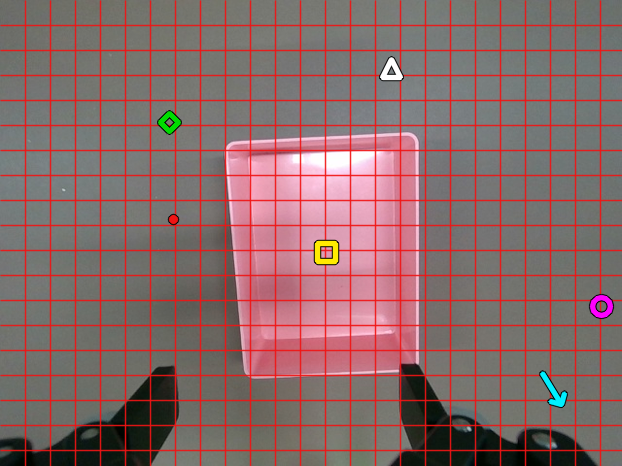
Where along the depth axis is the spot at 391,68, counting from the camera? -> Around 539 millimetres
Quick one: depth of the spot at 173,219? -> Around 579 millimetres
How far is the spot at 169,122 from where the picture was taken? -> Around 554 millimetres
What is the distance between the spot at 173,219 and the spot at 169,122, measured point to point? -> Around 145 millimetres
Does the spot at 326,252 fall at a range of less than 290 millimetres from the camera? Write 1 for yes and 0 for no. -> 0
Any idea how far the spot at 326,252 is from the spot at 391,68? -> Around 288 millimetres
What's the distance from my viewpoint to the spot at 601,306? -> Around 600 millimetres
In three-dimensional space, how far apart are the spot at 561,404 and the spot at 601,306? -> Around 180 millimetres
